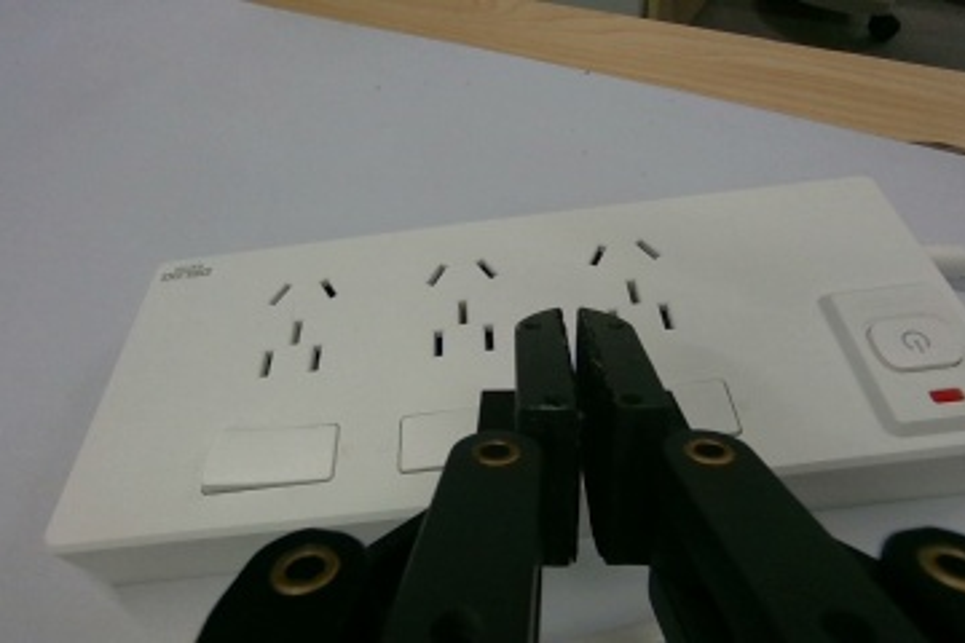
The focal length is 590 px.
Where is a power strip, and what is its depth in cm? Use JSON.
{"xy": [489, 301], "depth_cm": 15.2}
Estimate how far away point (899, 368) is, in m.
0.126
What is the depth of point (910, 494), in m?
0.132
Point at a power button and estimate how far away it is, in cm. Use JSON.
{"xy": [915, 344], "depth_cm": 12.9}
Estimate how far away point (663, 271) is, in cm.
15.2
